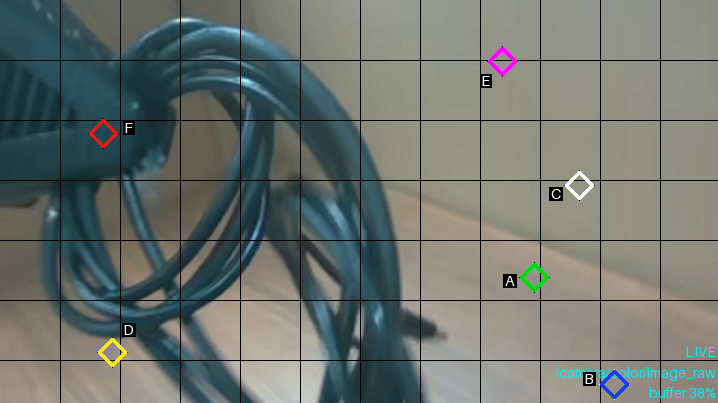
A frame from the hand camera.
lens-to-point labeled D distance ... 29.0 inches
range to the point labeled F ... 5.8 inches
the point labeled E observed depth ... 28.4 inches
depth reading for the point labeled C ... 27.9 inches
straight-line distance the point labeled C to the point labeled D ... 20.5 inches
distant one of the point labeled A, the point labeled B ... the point labeled A
